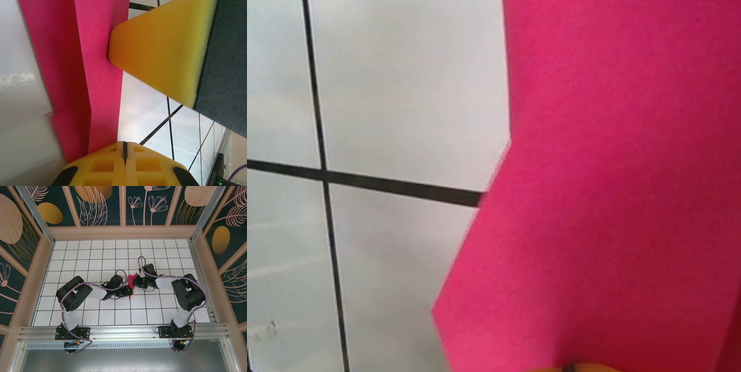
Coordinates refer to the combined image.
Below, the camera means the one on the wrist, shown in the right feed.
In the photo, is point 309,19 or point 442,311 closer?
point 442,311

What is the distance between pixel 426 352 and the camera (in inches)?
6.23

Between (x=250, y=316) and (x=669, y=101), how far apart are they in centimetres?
23.9

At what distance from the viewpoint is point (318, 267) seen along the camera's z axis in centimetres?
20.1

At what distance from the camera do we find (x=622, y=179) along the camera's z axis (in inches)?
3.18

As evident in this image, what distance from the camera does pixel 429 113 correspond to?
0.140 metres

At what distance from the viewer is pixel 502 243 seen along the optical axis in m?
0.096

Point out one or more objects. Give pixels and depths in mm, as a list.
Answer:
- paper [673, 126]: 76 mm

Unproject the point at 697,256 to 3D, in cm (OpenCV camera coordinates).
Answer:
(2.9, 1.0, 7.8)

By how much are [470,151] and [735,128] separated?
0.228 ft

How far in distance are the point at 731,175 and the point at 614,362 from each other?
3.5 cm

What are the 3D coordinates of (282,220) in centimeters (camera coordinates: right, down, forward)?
(-7.8, 1.3, 21.9)

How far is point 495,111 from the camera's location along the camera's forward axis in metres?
0.122

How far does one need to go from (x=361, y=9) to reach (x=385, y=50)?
1.5 cm

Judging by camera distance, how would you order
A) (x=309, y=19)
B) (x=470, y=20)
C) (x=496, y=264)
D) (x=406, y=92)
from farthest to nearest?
1. (x=309, y=19)
2. (x=406, y=92)
3. (x=470, y=20)
4. (x=496, y=264)

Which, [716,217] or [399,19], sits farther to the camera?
[399,19]

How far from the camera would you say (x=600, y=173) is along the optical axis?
0.083m

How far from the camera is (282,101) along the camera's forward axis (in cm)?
20.2
